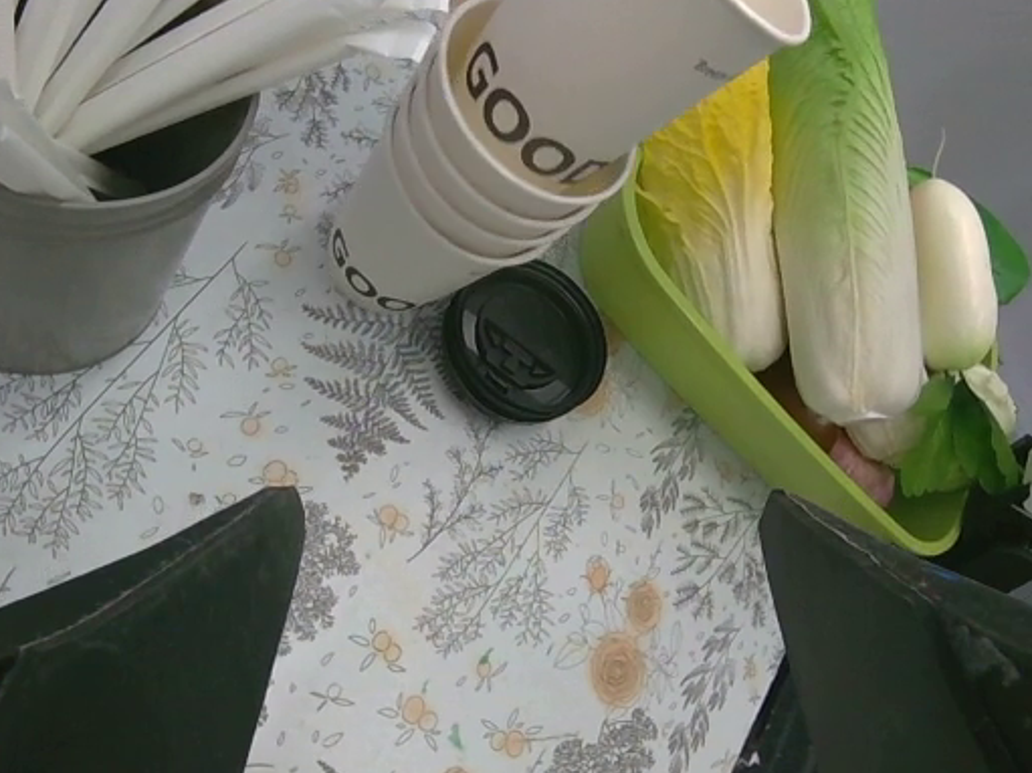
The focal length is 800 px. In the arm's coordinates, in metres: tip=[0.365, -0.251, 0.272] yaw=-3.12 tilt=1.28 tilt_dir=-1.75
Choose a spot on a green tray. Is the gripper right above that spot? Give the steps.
Green tray: pixel (629, 285)
Spot straight below the gripper: (220, 610)
Error right in the image ≈ 0.187 m
Error up in the image ≈ 0.188 m
Image right, in the arm's axes = (cos(yaw), sin(yaw)) = (cos(-3.12), sin(-3.12)) = (-1.000, -0.022)
Image up, in the arm's axes = (-sin(yaw), cos(yaw)) = (0.022, -1.000)
Move = error right × image right + error up × image up = 0.187 × (-1.000, -0.022) + 0.188 × (0.022, -1.000) = (-0.183, -0.192) m
Target = tip + move = (0.365, -0.251) + (-0.183, -0.192) = (0.182, -0.443) m
Length of the move = √((-0.183)² + (-0.192)²) = 0.265 m
Lined up (within 0.02 m)? 0.265 ≥ 0.02, so no
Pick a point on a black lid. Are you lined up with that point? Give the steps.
Black lid: pixel (526, 350)
Spot straight below the gripper: (220, 610)
Error right in the image ≈ 0.137 m
Error up in the image ≈ 0.146 m
Image right, in the arm's axes = (cos(yaw), sin(yaw)) = (cos(-3.12), sin(-3.12)) = (-1.000, -0.022)
Image up, in the arm's axes = (-sin(yaw), cos(yaw)) = (0.022, -1.000)
Move = error right × image right + error up × image up = 0.137 × (-1.000, -0.022) + 0.146 × (0.022, -1.000) = (-0.134, -0.149) m
Target = tip + move = (0.365, -0.251) + (-0.134, -0.149) = (0.231, -0.400) m
Length of the move = √((-0.134)² + (-0.149)²) = 0.200 m
Lined up (within 0.02 m)? 0.200 ≥ 0.02, so no
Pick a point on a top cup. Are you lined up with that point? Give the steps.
Top cup: pixel (629, 21)
Spot straight below the gripper: (220, 610)
Error right in the image ≈ 0.043 m
Error up in the image ≈ 0.156 m
Image right, in the arm's axes = (cos(yaw), sin(yaw)) = (cos(-3.12), sin(-3.12)) = (-1.000, -0.022)
Image up, in the arm's axes = (-sin(yaw), cos(yaw)) = (0.022, -1.000)
Move = error right × image right + error up × image up = 0.043 × (-1.000, -0.022) + 0.156 × (0.022, -1.000) = (-0.040, -0.157) m
Target = tip + move = (0.365, -0.251) + (-0.040, -0.157) = (0.325, -0.408) m
Length of the move = √((-0.040)² + (-0.157)²) = 0.162 m
Lined up (within 0.02 m)? 0.162 ≥ 0.02, so no
